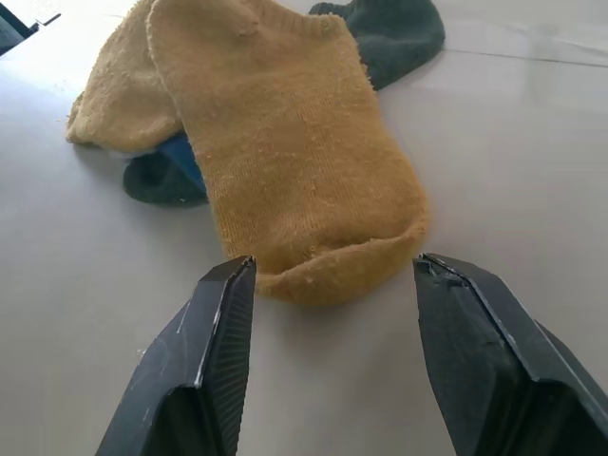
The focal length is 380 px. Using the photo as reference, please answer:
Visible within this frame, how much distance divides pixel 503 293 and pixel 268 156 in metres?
0.091

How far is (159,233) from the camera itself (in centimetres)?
17.3

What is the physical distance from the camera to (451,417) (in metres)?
0.070

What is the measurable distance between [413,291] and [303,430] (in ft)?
0.163

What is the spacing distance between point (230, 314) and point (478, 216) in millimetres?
91

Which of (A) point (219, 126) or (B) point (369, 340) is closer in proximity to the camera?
(B) point (369, 340)

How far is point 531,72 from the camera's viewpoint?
0.158 metres

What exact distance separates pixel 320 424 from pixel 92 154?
0.224 m

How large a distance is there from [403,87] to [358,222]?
0.320ft

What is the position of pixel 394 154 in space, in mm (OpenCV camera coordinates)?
(32, -25, 127)

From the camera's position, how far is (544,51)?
0.163 m

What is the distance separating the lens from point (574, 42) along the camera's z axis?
161mm

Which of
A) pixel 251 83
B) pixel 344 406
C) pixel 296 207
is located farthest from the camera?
pixel 251 83

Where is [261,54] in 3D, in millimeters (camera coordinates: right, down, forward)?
(-17, -76, 163)

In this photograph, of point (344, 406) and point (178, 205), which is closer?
point (344, 406)

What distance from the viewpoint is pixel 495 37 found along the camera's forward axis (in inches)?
7.05

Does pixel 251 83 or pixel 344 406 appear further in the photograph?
pixel 251 83

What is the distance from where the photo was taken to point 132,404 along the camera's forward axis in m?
0.057

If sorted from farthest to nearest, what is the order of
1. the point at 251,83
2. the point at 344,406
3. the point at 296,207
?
1. the point at 251,83
2. the point at 296,207
3. the point at 344,406

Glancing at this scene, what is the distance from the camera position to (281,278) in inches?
4.33

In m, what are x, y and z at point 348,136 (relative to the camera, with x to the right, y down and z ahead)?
(0.017, -0.033, 0.135)

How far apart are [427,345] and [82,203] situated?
200 mm

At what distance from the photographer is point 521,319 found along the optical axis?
0.209 feet
